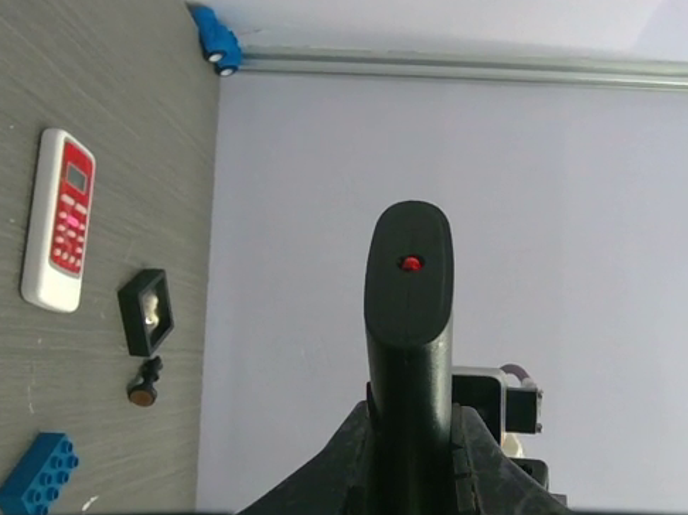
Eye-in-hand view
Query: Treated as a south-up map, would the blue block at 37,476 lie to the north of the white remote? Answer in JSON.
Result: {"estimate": "yes"}
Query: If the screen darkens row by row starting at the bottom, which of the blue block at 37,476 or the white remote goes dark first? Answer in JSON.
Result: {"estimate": "the blue block"}
